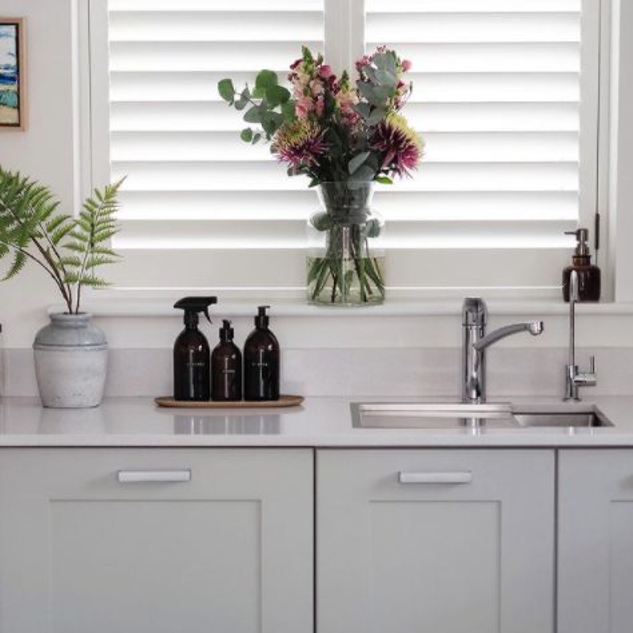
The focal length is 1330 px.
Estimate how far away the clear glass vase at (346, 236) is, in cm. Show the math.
Endpoints: (341, 182), (346, 305)
Real span ≈ 29.8 cm
Apparent span = √((346 - 341)² + (305 - 182)²) = 123 px
Depth = focal length · real span / apparent span = 1330 · 29.8 / 123 = 322.2 cm
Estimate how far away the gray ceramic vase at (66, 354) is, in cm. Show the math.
Endpoints: (70, 313), (70, 408)
Real span ≈ 21.9 cm
Apparent span = 408 - 313 = 95 px
Depth = focal length · real span / apparent span = 1330 · 21.9 / 95 = 306.6 cm
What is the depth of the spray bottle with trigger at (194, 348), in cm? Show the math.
Endpoints: (195, 296), (192, 401)
Real span ≈ 24.6 cm
Apparent span = √((195 - 192)² + (401 - 296)²) = 105 px
Depth = focal length · real span / apparent span = 1330 · 24.6 / 105 = 311.6 cm
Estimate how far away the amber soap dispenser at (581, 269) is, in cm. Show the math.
Endpoints: (582, 227), (581, 302)
Real span ≈ 18.5 cm
Apparent span = √((582 - 581)² + (302 - 227)²) = 75 px
Depth = focal length · real span / apparent span = 1330 · 18.5 / 75 = 328.1 cm
